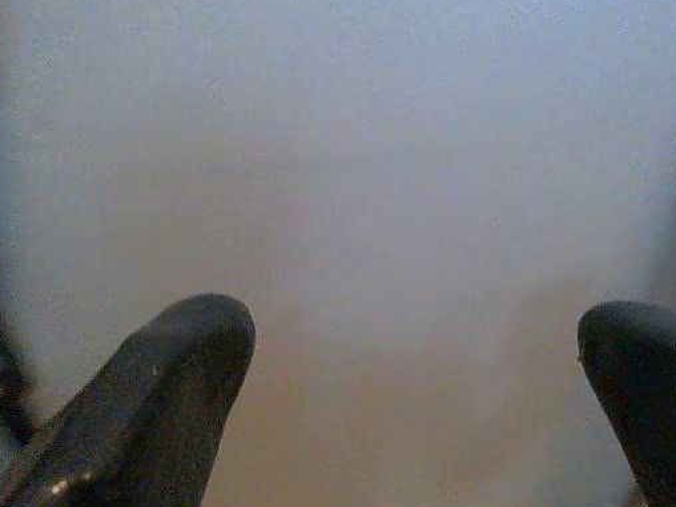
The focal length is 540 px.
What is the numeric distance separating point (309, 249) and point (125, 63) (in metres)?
0.194

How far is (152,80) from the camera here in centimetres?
38.0

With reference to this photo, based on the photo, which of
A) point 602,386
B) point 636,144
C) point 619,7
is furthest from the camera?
point 636,144

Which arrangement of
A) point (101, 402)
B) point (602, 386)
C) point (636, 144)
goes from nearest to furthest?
point (101, 402), point (602, 386), point (636, 144)

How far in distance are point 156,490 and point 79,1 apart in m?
0.365

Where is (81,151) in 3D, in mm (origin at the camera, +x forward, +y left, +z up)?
(406, 185, 74)

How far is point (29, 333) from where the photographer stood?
1.632 feet

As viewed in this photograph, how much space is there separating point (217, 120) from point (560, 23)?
0.833 feet

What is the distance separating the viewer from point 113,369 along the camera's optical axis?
0.072 m

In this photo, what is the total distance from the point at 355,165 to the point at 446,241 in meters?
0.110

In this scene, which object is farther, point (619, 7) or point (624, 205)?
point (624, 205)

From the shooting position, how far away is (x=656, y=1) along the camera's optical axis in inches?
14.56

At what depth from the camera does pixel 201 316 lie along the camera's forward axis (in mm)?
89

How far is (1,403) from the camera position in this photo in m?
0.474

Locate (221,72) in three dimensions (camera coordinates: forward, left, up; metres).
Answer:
(0.380, 0.079, 0.124)

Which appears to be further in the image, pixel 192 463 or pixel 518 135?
pixel 518 135

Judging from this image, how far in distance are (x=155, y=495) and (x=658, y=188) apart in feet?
1.651

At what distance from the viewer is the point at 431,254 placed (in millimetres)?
479

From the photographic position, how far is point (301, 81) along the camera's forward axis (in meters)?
0.387

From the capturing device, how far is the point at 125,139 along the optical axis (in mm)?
403

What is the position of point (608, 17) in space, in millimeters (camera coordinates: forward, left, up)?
(374, -193, 168)

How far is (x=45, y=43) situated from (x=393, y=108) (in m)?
0.233

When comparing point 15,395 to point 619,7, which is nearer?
point 619,7
